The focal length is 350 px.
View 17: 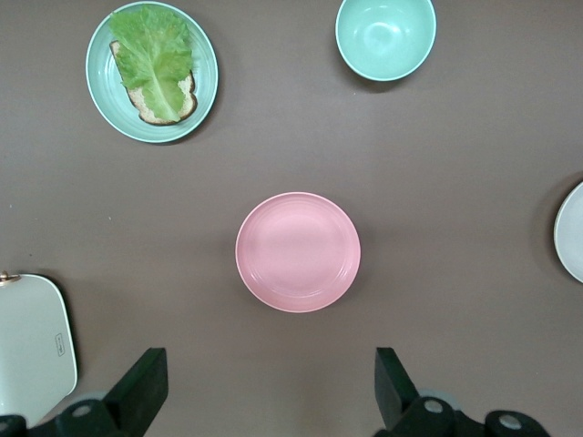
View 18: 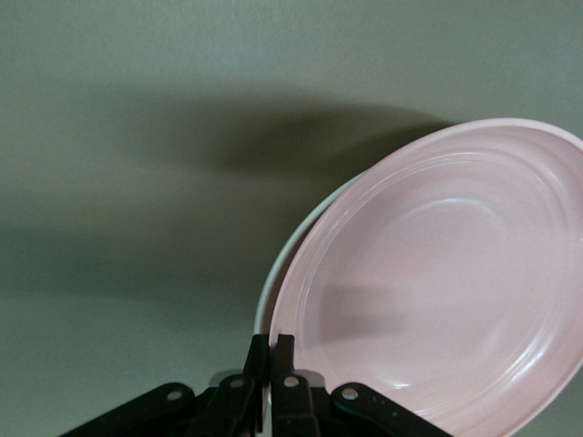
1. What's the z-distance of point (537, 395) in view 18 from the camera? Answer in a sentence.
Its depth is about 7.9 in.
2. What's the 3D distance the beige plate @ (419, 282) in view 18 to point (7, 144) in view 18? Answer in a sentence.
That's roughly 8.4 in.
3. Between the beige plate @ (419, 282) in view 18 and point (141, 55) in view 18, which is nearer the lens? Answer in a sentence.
Point (141, 55) in view 18 is nearer the lens.
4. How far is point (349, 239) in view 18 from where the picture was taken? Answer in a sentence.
Its depth is about 6.6 in.
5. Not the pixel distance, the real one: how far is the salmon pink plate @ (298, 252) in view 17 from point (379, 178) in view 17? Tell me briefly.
approx 6.9 in
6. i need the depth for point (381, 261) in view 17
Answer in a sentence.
It's about 23.0 in away.
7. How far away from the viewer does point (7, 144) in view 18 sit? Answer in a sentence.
The camera is 6.4 in from point (7, 144) in view 18.
